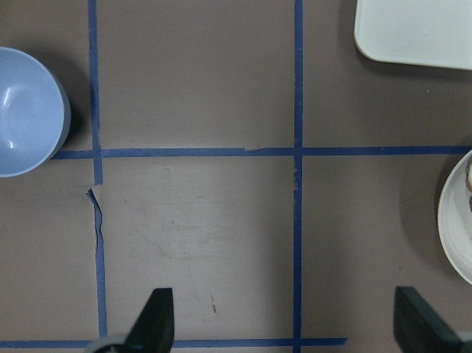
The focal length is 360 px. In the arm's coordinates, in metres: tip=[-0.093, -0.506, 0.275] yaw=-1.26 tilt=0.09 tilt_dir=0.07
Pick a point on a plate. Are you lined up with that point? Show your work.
Plate: at (462, 240)
Where the gripper would land: (259, 209)
Offset right in the picture ≈ 0.244 m
Offset up in the picture ≈ -0.043 m
Picture right, in the arm's axes = (cos(yaw), sin(yaw)) = (cos(-1.26), sin(-1.26)) = (0.306, -0.952)
Picture up, in the arm's axes = (-sin(yaw), cos(yaw)) = (0.952, 0.306)
Move = offset right · picture right + offset up · picture up = 0.244 · (0.306, -0.952) + (-0.043) · (0.952, 0.306) = (0.034, -0.245) m
Goal = tip + move = (-0.093, -0.506) + (0.034, -0.245) = (-0.059, -0.751) m
Distance to move = √(0.034² + (-0.245)²) = 0.247 m
Lined up (within 0.02 m)? 0.247 ≥ 0.02, so no
